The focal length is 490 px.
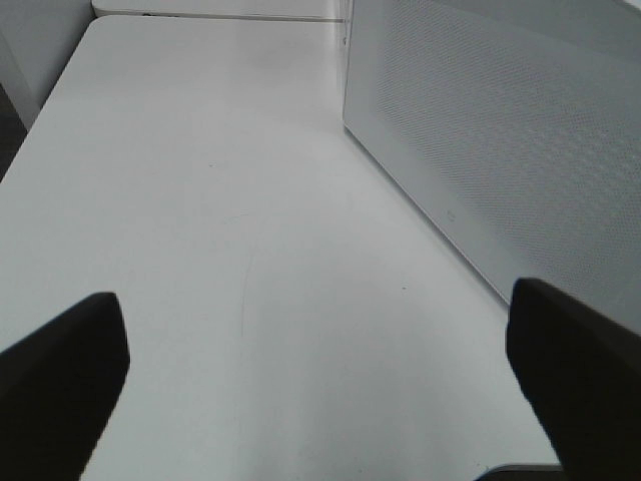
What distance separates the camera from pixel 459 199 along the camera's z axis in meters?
0.411

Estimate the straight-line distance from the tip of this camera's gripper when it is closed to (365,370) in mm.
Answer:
267

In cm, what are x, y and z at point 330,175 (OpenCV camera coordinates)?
(1.2, -4.4, 50.3)

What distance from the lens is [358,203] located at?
0.479 m

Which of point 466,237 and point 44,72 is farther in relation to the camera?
point 44,72

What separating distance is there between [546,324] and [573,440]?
0.074 feet

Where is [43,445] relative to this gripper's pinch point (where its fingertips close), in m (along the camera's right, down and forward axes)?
(-0.048, 0.008, -0.033)

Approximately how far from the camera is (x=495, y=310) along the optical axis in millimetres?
409

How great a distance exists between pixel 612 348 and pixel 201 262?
1.236 feet

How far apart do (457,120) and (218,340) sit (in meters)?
0.249

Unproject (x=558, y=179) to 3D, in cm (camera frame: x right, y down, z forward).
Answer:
(15.1, -2.4, 31.3)

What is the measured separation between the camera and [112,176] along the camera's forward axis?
49.4 cm

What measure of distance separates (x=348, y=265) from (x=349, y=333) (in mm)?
65

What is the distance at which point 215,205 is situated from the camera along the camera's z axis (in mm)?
473

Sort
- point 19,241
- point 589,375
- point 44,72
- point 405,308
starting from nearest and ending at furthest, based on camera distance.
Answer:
1. point 589,375
2. point 405,308
3. point 19,241
4. point 44,72

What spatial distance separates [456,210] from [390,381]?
0.152m

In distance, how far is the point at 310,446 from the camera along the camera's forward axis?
338mm

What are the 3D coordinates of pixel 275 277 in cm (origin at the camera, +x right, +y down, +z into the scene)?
(-3.7, 5.0, 42.3)

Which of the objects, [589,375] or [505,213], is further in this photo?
[505,213]

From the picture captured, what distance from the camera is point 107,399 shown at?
0.112m

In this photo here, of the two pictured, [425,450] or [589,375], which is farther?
[425,450]

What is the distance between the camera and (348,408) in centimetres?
35.4

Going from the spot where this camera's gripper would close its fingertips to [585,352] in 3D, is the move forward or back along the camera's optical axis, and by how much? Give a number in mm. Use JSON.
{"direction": "back", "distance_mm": 29}

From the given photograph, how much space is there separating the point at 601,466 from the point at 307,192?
40.9cm

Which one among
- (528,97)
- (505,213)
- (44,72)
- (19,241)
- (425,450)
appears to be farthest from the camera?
(44,72)

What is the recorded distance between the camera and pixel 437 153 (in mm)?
414

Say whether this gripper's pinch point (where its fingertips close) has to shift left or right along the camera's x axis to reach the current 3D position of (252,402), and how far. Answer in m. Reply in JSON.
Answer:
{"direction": "left", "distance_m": 0.047}
